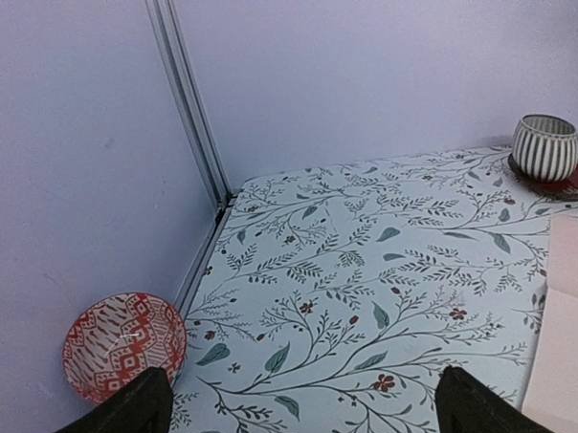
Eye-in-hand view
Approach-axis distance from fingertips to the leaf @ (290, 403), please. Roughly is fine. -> About 3 inches
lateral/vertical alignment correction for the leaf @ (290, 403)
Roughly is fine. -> Left by 0 inches and down by 5 inches
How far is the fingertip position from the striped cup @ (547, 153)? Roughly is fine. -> About 16 inches
